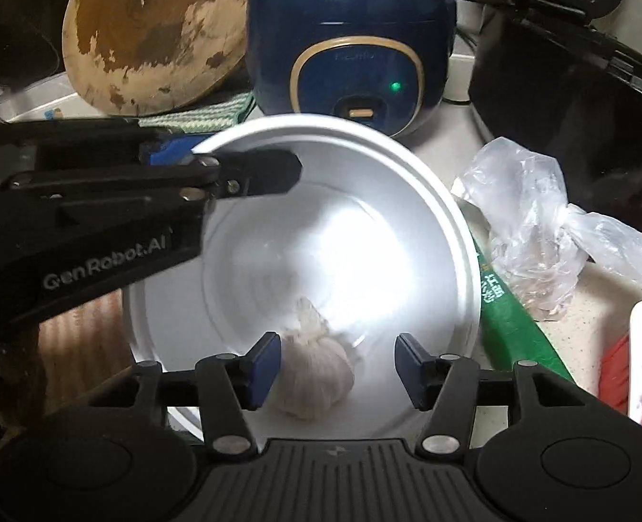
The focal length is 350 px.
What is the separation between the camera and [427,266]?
0.460 ft

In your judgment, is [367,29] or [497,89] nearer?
[367,29]

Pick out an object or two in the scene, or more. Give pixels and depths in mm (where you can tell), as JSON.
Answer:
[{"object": "crumpled clear plastic bag", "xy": [537, 230]}, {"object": "bench", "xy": [446, 149], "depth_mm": 389}, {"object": "green wrapper", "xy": [518, 325], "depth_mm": 190}]

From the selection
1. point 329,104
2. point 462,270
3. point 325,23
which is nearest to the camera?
point 462,270

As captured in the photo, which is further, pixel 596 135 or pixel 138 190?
pixel 596 135

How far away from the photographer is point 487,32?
32.1 centimetres

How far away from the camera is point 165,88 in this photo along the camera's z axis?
17.37 inches

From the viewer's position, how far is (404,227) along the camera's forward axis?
0.14 metres

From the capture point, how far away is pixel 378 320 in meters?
0.15

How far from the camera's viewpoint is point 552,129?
23.7cm

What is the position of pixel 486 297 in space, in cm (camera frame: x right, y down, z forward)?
(9.9, 2.2, 20.2)

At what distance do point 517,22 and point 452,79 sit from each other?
233 millimetres

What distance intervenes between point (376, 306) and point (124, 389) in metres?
0.11

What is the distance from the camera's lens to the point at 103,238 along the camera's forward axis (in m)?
0.07

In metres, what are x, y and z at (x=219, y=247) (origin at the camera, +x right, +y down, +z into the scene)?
(-0.043, -0.005, 0.150)

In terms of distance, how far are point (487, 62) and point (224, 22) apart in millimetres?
325

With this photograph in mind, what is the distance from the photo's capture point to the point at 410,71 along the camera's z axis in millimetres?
276

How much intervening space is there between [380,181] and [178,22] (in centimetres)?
43.8
